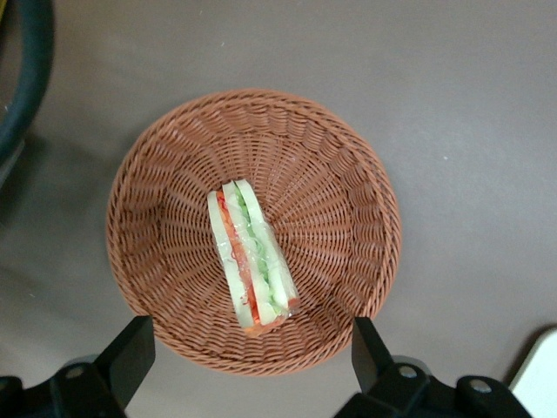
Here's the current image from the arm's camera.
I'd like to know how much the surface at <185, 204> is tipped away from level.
2 deg

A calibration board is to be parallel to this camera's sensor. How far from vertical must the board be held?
80 deg

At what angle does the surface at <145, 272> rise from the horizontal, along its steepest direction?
57 deg

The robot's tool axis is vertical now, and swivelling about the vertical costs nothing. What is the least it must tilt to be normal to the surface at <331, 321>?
64 deg

